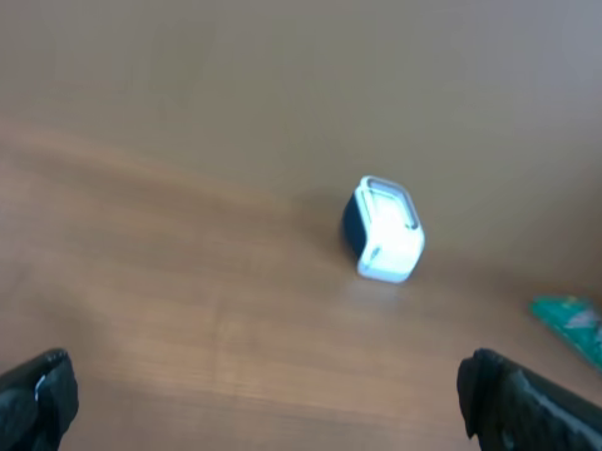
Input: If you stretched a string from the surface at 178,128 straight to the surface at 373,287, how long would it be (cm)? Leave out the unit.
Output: 35.3
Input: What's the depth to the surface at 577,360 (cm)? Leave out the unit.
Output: 60.7
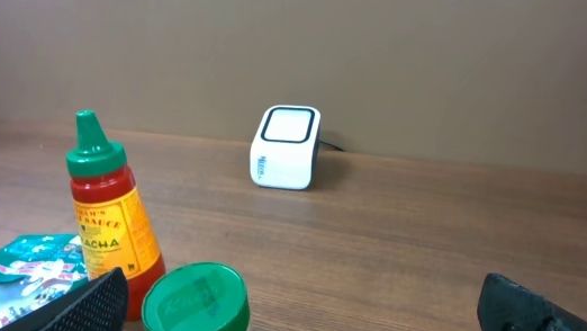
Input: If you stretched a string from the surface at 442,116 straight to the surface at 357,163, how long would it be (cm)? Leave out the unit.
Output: 15.4
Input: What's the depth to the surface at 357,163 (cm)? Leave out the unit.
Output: 60.1
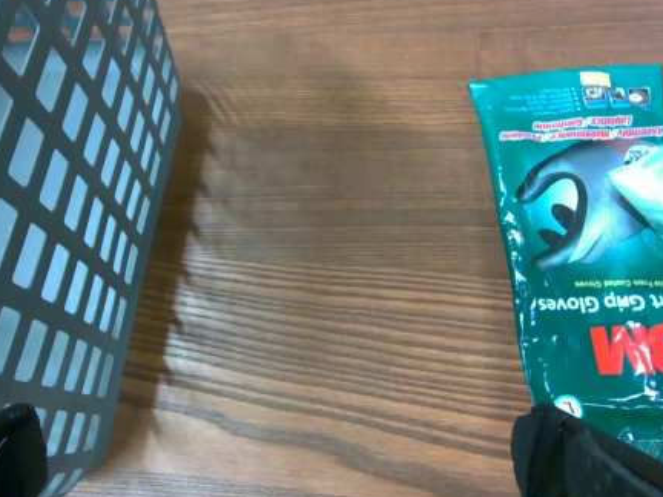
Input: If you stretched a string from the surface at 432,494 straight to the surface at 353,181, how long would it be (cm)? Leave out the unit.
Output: 22.5
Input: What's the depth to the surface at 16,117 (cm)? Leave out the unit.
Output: 18.4
